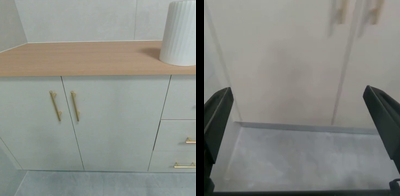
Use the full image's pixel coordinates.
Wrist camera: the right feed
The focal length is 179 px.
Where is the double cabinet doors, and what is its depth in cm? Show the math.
Pixel: (292, 60)
Opposite edges: (224, 62), (342, 62)
Size in pixels = 342 - 224 = 118 px
Real size: about 34.9 cm
Depth = focal length * real size / size in pixels = 179 * 34.9 / 118 = 52.9 cm
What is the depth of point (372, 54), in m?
0.458
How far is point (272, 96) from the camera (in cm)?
62.5
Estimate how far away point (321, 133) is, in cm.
79.6
